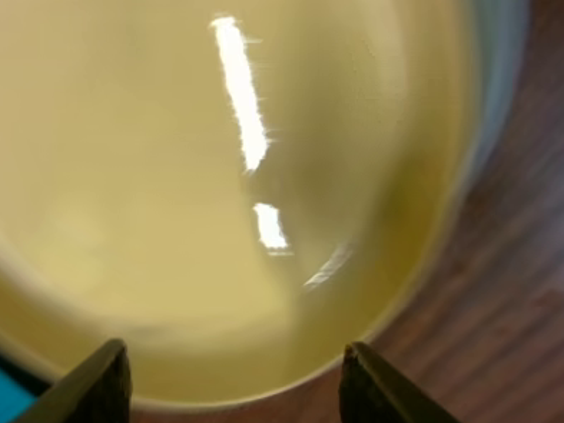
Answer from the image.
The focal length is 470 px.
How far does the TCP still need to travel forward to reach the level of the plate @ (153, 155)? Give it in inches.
Estimated 3.3 in.
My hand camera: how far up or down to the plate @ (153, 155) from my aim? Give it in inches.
Target offset 0.6 in up.
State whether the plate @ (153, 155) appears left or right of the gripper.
Left, judging by the image.
